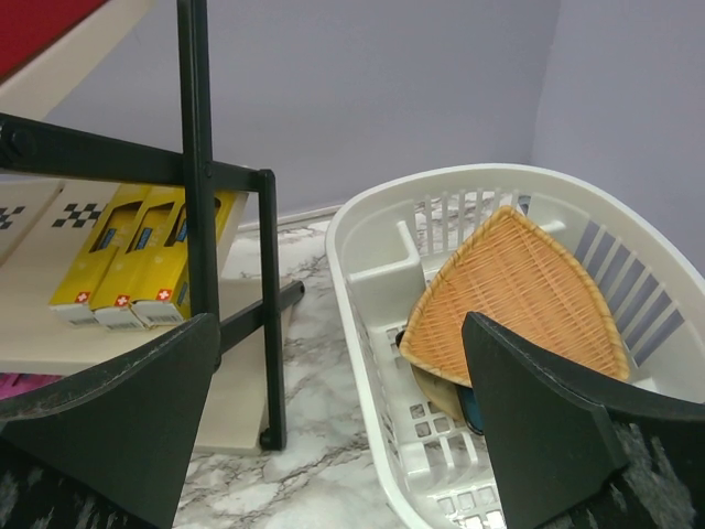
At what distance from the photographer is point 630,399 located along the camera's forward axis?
7.4 cm

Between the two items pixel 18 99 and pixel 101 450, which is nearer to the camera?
pixel 101 450

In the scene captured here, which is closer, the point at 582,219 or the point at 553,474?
the point at 553,474

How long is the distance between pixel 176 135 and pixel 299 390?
0.408 metres

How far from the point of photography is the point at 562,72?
0.602 m

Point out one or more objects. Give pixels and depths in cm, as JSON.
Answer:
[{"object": "woven wedge-shaped tray", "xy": [519, 287], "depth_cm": 51.4}]

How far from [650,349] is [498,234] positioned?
201mm

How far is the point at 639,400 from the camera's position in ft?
0.238

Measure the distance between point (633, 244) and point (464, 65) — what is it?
1.119 feet

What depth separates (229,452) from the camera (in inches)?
19.73

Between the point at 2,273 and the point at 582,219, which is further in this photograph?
the point at 582,219

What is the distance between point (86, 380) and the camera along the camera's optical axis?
8.9cm

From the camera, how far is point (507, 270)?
0.522 m

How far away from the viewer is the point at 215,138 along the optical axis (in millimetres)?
643

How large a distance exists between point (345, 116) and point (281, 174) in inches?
5.67

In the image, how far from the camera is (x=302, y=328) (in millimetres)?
608

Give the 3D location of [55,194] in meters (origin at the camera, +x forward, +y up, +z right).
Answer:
(0.502, 0.085, -0.352)

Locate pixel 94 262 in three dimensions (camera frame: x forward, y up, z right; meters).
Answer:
(0.365, 0.003, -0.223)
